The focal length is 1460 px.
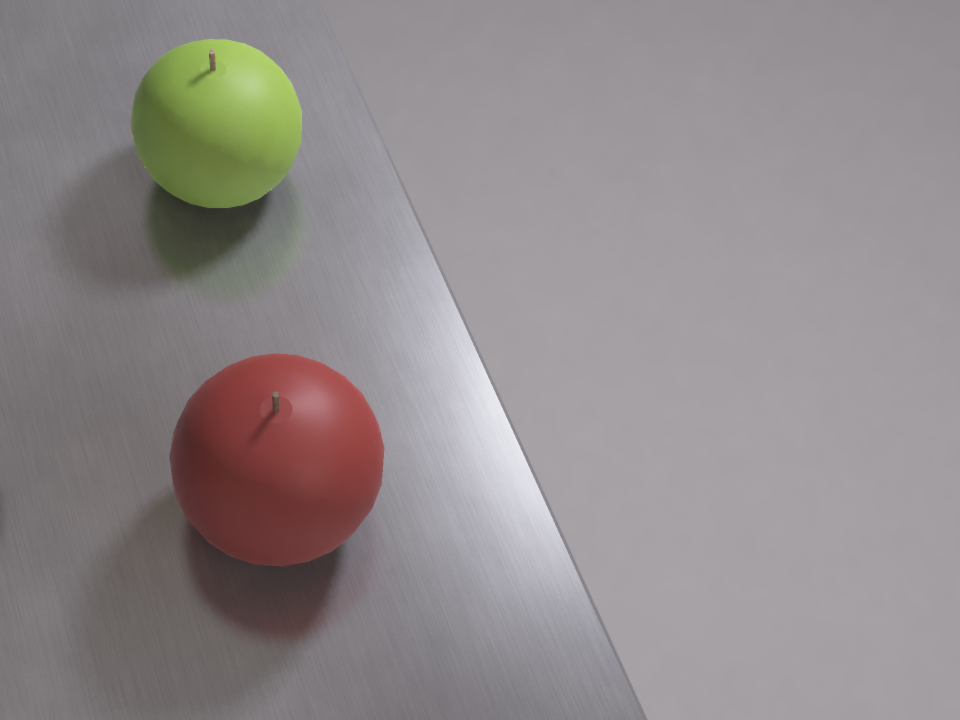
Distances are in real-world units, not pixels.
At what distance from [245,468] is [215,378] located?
0.139 ft

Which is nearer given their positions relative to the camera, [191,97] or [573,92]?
[191,97]

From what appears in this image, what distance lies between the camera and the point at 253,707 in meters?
0.531

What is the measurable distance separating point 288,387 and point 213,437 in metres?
0.032

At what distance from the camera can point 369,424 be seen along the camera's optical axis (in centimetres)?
53.4

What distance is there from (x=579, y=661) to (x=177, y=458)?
16.8 cm

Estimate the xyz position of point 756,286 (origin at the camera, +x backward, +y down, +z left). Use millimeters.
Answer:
(-1670, -84, -315)

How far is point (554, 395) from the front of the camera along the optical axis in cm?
156.5

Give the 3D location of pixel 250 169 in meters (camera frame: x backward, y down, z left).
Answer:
(-0.612, -0.080, 0.096)

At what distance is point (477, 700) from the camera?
1.775 ft

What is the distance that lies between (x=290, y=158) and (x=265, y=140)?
2.2 centimetres

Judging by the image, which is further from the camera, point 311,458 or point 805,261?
point 805,261

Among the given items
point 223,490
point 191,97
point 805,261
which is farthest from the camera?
point 805,261

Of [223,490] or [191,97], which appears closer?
[223,490]

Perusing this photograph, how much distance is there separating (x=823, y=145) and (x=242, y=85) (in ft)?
4.295

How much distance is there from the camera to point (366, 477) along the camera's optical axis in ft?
1.730

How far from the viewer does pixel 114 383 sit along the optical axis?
1.963ft

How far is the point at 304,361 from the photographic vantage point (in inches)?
21.19

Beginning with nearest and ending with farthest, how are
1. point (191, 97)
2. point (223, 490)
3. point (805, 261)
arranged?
point (223, 490), point (191, 97), point (805, 261)

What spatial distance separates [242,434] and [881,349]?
1248 mm

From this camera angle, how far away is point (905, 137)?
71.56 inches

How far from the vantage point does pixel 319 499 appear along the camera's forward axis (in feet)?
1.685

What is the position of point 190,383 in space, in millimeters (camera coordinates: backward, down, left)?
(-602, 10, 119)
